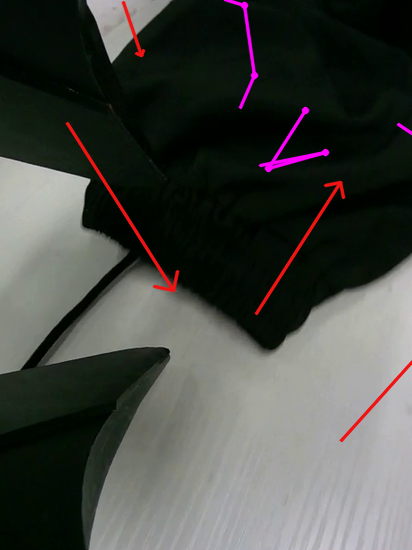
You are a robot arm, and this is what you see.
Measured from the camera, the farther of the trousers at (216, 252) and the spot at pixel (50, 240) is the spot at pixel (50, 240).
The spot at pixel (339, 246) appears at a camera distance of eighteen centimetres.
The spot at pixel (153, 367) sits twelve centimetres from the camera.
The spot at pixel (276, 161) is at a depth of twenty centimetres.
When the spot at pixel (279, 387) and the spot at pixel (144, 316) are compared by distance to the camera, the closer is the spot at pixel (279, 387).
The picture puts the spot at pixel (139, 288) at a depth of eighteen centimetres.
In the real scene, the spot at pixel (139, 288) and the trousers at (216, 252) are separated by four centimetres, point to point.
